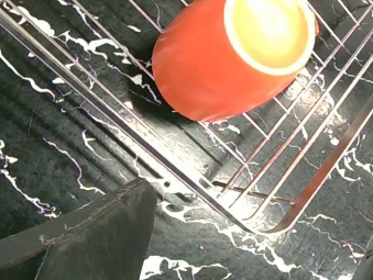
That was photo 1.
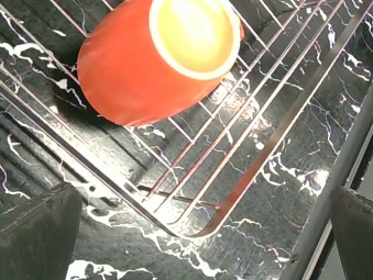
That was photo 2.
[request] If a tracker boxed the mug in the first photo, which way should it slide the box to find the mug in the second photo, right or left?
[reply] left
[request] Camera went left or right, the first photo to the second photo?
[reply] right
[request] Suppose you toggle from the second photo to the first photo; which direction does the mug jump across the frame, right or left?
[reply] right
